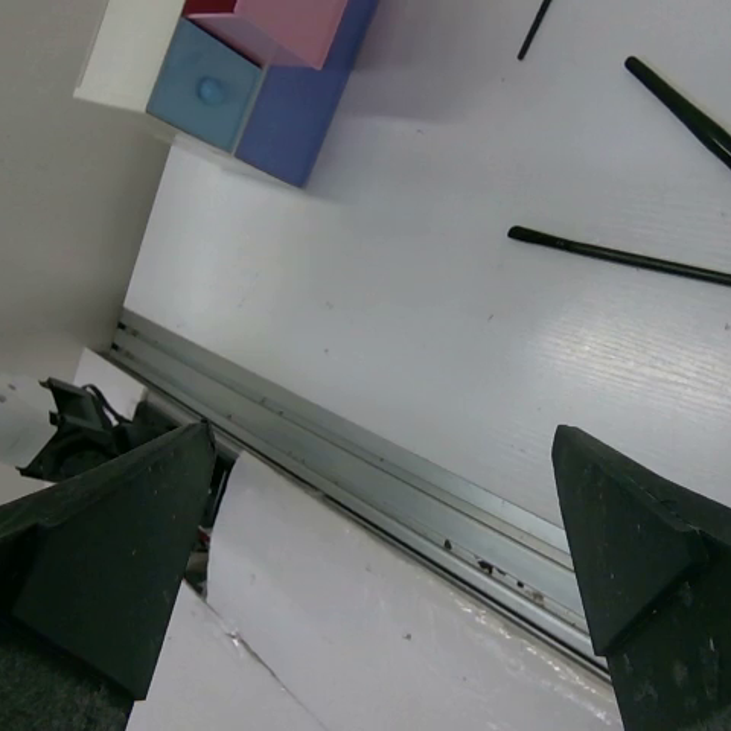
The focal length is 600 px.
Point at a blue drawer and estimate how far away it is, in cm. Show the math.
Location: (204, 87)
Edges: (188, 131), (222, 43)
Apparent span = √((222 - 188)² + (131 - 43)²) = 94 px
Real span ≈ 7.3 cm
Distance from the camera = focal length · real span / apparent span = 600 · 7.3 / 94 = 46.6 cm
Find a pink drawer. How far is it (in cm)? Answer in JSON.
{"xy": [276, 31], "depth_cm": 41.5}
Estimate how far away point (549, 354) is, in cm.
37.6
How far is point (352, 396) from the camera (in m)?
0.48
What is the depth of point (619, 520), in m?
0.10
